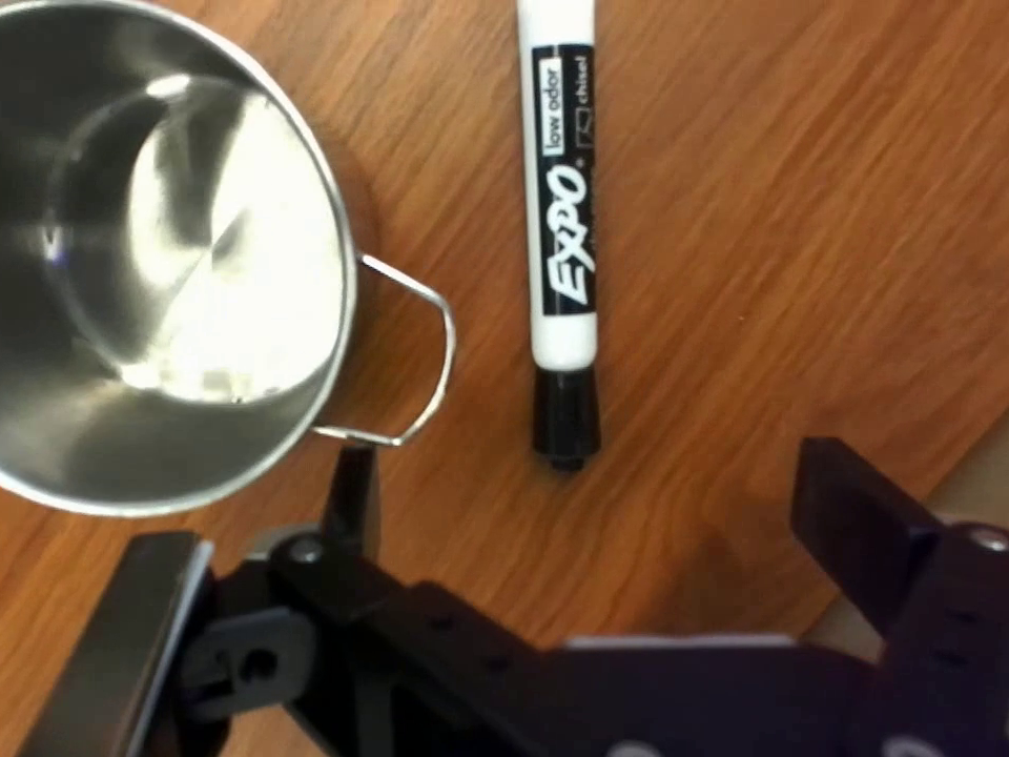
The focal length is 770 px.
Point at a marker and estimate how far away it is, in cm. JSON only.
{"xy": [556, 340], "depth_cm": 20.0}
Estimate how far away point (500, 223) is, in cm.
20.5
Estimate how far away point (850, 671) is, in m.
0.093
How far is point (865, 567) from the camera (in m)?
0.137
